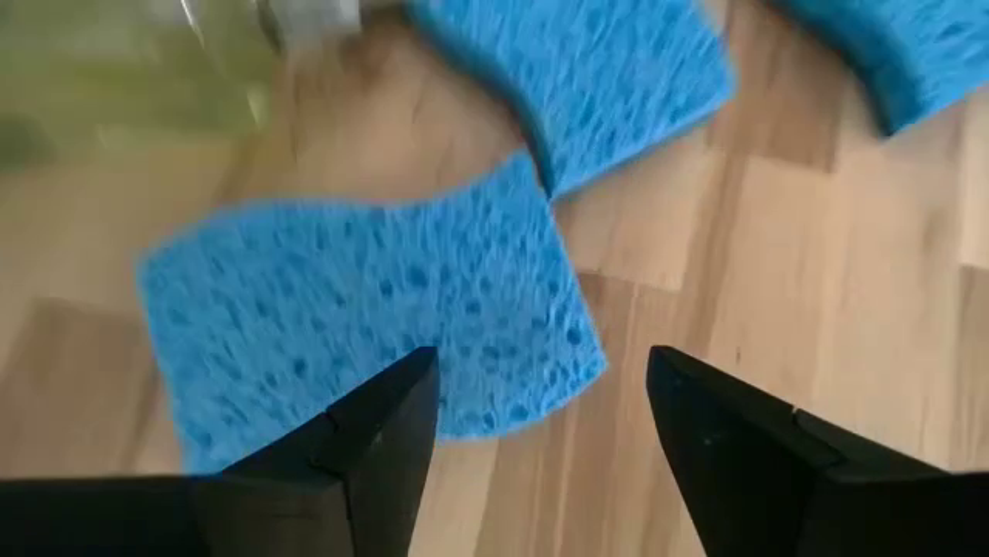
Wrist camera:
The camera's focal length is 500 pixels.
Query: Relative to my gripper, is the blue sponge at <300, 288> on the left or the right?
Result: left
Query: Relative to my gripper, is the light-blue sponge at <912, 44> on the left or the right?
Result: right
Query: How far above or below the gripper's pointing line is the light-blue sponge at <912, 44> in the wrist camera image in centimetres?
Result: 6.9 up
